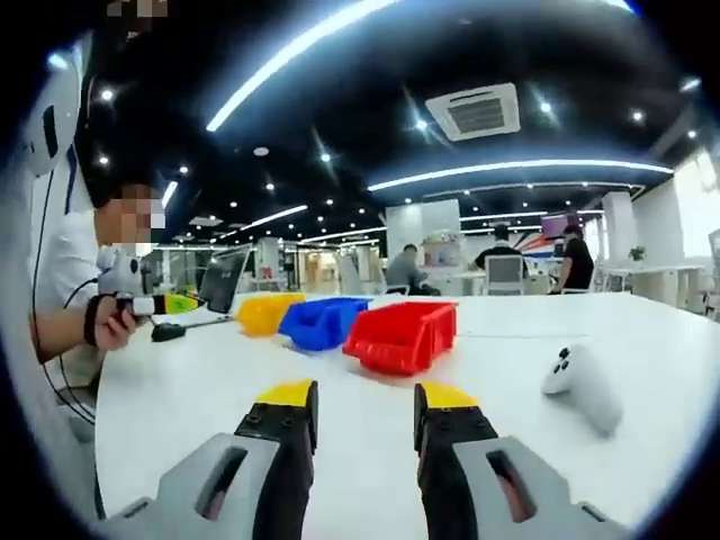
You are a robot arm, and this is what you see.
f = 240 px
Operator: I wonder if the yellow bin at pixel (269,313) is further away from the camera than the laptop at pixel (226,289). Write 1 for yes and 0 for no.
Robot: 0
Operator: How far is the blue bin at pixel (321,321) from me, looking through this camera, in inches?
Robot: 15 in.
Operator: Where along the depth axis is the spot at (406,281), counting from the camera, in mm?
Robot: Somewhere near 3129 mm.
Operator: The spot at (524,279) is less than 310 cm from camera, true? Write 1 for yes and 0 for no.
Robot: 1
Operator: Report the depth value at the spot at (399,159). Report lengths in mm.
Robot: About 3402 mm from the camera.
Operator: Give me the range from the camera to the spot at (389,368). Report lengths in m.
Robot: That's 0.29 m.
